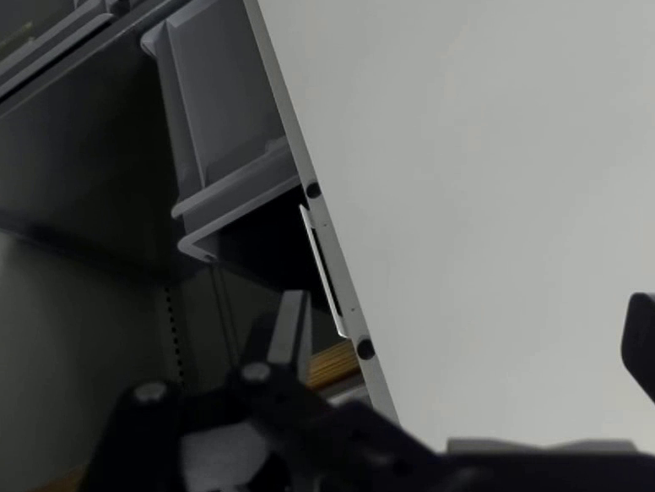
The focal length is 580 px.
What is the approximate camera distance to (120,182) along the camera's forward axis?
3.402 ft

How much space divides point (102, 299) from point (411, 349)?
939 millimetres

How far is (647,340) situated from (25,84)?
0.920m

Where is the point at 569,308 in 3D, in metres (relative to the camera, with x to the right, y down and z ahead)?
(0.154, 0.040, 0.362)

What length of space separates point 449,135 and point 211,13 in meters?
0.419

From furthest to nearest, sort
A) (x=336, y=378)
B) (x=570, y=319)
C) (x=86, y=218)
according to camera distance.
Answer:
1. (x=86, y=218)
2. (x=336, y=378)
3. (x=570, y=319)

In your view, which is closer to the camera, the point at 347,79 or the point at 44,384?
the point at 347,79

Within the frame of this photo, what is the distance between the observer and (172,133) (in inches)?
26.86

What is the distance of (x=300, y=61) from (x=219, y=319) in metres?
0.880

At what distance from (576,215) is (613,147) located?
0.052 metres

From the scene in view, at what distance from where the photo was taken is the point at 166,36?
2.452 feet

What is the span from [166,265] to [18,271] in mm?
332

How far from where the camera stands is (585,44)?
40.8 cm

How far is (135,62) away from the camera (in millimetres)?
818

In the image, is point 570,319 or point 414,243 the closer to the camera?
point 570,319

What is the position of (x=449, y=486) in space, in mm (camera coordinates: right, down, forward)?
(17, 34, 81)

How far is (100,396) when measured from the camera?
41.94 inches

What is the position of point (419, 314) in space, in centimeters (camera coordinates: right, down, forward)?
(6.5, 4.9, 40.7)

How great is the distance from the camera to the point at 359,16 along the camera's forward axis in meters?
0.509

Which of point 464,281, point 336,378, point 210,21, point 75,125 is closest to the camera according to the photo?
point 464,281

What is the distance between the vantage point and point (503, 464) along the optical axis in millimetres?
85

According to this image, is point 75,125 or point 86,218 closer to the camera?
point 75,125

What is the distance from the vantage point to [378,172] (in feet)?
1.492
